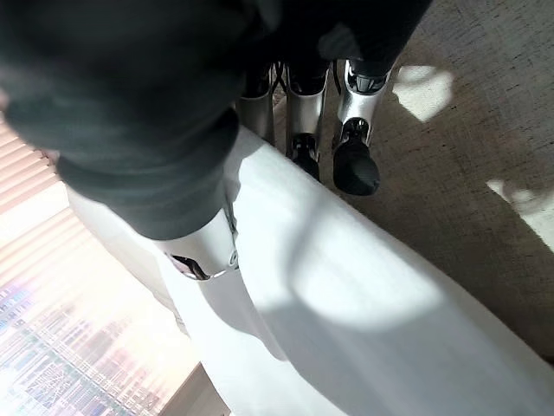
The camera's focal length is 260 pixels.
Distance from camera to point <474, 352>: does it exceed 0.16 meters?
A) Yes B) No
B
